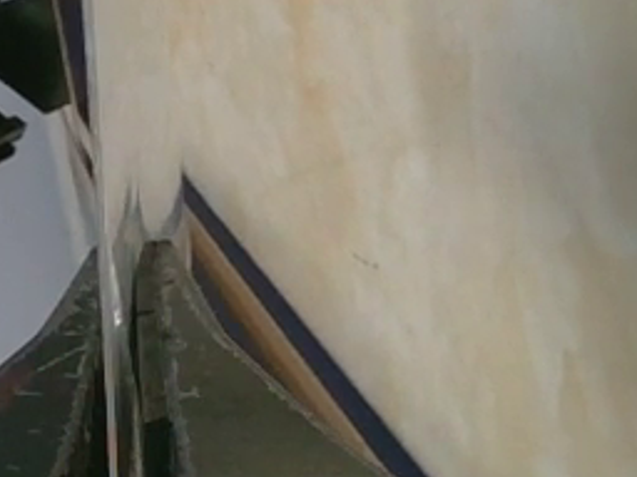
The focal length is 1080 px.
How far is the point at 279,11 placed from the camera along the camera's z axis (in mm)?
232

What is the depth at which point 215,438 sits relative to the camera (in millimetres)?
83

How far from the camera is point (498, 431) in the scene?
18.1 cm

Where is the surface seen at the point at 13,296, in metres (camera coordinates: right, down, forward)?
(-0.287, 0.055, 0.994)

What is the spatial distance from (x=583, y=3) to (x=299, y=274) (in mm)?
149

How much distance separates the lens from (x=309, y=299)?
26.6cm

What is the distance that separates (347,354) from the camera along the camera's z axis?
0.248 m

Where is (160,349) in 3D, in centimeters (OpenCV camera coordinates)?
(-1.5, 1.0, 10.3)

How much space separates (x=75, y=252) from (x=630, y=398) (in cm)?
89.5

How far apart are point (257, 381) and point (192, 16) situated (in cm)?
22.5

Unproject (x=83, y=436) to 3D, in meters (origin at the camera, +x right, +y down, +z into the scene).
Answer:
(-0.018, 0.015, 0.083)

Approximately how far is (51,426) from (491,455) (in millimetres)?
115

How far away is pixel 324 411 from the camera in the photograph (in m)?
0.270

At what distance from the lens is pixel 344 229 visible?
228 mm

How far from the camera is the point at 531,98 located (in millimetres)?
142

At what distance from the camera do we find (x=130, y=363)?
100mm
